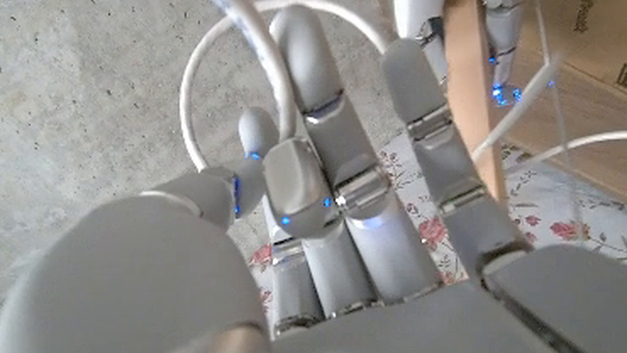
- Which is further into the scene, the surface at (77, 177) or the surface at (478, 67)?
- The surface at (77, 177)
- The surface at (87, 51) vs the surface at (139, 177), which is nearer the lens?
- The surface at (87, 51)
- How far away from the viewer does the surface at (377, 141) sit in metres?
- 1.027 m
